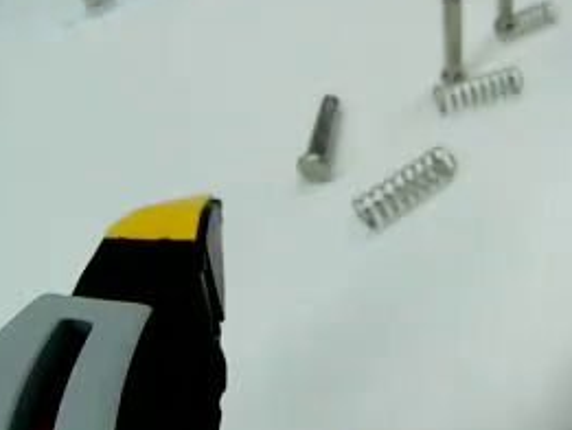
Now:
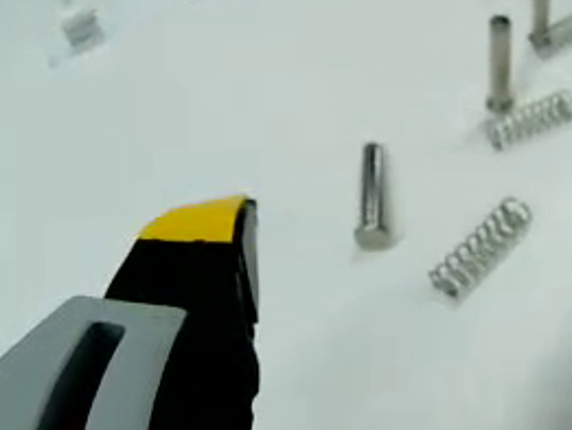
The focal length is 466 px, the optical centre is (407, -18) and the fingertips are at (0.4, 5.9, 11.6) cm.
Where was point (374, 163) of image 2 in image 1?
[329, 112]
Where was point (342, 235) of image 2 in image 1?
[291, 169]
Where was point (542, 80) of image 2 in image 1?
[499, 59]
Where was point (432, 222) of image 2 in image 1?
[370, 166]
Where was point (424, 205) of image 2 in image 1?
[366, 150]
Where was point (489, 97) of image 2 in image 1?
[444, 69]
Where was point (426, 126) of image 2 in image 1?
[383, 89]
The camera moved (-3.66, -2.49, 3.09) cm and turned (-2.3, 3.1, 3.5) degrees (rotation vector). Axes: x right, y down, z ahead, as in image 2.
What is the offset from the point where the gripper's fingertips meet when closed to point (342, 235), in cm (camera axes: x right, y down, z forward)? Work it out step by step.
Same point in image 1: (291, 169)
Lens distortion: too large to triangulate
Depth by eye ~ 19.0 cm
Right of the camera ~ -3.0 cm
Down from the camera ~ 11.6 cm
From the fingertips = (right, down, depth) - fingertips = (-3.0, 11.6, 19.0) - (0.4, 5.9, 11.6) = (-3.4, 5.7, 7.4) cm
If I closed now, would that point be between the fingertips? no
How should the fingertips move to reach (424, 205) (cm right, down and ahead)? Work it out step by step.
Same point in image 1: (366, 150)
Lens distortion: large, but it mostly cancels out here
With the camera's turn undone = (366, 150) rotated by (2.3, -3.1, -3.5) degrees = (351, 133)
Disparity in x = 351 - 424 = -73 px
Pixels from centre = 351 - 407 = -56 px
Depth = (focal length * move right - pixels from centre * move ahead) / disparity = (466 * (-3.66) - (-56) * 3.09) / (-73) = (-1705.56 - (-173.04)) / (-73) = -1532.52 / (-73) = 21.0 cm
Right of the camera ~ 0.8 cm
Down from the camera ~ 10.9 cm
From the fingertips = (right, down, depth) - fingertips = (0.8, 10.9, 21.0) - (0.4, 5.9, 11.6) = (0.4, 5.0, 9.4) cm
If I closed now, would that point be between the fingertips? no
